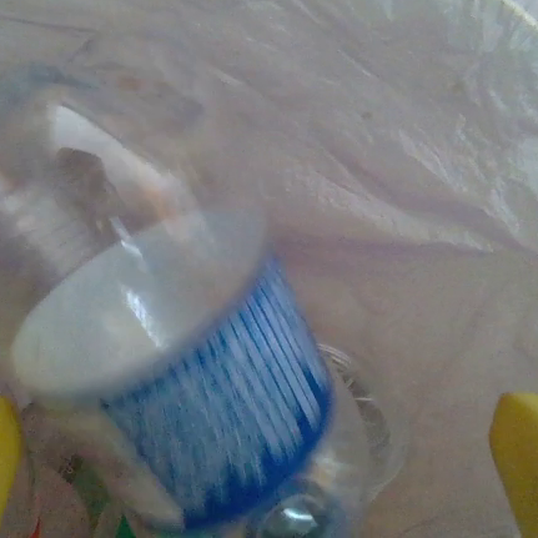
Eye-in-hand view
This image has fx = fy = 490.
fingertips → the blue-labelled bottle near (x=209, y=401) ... 1 cm
